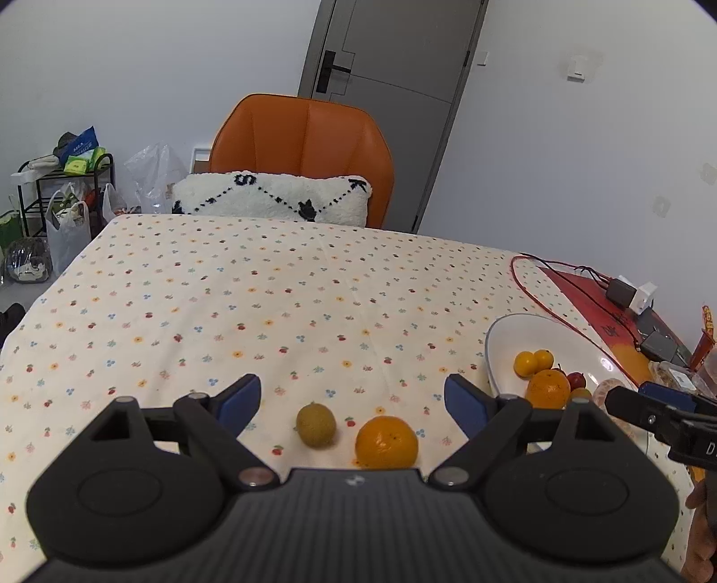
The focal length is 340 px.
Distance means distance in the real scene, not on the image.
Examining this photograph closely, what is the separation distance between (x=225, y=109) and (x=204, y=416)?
177.6 cm

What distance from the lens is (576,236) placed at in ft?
3.122

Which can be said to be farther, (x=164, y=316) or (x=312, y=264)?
(x=312, y=264)

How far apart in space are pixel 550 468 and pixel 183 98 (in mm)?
1877

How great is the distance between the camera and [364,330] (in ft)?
1.011

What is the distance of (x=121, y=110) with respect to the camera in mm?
1222

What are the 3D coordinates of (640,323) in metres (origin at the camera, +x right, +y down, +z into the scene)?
(0.623, 0.051, 0.525)

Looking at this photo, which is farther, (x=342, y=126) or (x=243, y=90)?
(x=243, y=90)

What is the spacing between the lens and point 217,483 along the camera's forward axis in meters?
0.055

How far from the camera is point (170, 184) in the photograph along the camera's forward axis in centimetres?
135.2

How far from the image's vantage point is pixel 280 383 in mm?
236

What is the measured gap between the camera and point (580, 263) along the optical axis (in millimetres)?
933

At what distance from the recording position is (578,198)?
926mm

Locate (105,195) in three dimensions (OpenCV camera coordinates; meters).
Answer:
(-1.252, -0.524, 1.267)

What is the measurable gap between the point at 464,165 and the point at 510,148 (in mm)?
362

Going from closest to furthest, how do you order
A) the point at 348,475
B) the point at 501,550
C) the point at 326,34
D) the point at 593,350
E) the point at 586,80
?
the point at 501,550 → the point at 348,475 → the point at 593,350 → the point at 586,80 → the point at 326,34

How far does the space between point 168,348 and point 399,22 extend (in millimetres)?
1850

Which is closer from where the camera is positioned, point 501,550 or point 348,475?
point 501,550

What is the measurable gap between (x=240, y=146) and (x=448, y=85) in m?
1.430

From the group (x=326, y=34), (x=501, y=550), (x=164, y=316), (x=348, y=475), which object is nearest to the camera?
(x=501, y=550)

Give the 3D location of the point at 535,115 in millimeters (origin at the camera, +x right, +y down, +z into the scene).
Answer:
(753, -768, 1081)

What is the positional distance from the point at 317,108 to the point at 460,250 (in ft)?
1.905

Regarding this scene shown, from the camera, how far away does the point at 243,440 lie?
0.626 ft
